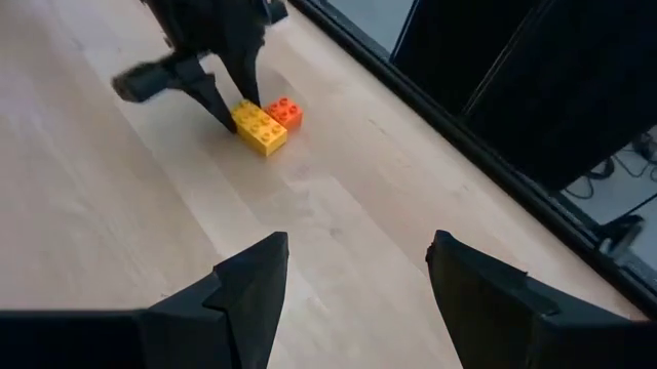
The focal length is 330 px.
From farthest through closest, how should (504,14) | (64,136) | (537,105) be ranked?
(537,105), (504,14), (64,136)

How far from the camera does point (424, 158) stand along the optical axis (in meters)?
0.40

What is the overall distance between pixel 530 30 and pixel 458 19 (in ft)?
1.05

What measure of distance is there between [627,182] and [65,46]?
7.263 feet

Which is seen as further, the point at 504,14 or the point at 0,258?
the point at 504,14

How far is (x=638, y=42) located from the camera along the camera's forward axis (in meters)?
1.00

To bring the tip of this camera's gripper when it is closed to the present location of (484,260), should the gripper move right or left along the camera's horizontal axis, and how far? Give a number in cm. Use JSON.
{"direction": "right", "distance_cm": 2.8}

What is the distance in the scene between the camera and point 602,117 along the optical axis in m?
1.18

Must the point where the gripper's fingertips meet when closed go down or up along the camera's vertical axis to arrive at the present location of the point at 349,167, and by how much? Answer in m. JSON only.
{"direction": "up", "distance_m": 0.040}

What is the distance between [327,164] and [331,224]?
74 mm

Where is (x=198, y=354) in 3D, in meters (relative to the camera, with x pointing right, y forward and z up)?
(-0.018, 0.046, -0.024)

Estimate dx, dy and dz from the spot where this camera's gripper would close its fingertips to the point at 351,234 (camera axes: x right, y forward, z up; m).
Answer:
(0.011, 0.218, -0.028)

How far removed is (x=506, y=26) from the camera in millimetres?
1183

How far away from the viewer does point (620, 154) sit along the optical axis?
1.76m

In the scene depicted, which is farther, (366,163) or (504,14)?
(504,14)

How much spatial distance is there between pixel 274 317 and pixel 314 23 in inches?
20.04

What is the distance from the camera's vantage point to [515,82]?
1.26 metres

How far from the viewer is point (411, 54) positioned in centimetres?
165.6

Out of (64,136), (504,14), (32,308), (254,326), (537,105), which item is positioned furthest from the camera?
(537,105)

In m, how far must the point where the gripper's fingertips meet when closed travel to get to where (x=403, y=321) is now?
0.21

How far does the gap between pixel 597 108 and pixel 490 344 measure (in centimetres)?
146.5

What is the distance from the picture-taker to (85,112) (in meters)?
0.35

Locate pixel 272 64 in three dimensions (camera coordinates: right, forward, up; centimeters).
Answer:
(-7.6, 44.4, 16.4)

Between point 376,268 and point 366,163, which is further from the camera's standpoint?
point 366,163

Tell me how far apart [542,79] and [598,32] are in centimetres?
20.7

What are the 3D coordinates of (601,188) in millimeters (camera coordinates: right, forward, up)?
(1315, 1598, -7)

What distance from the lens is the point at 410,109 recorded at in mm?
440
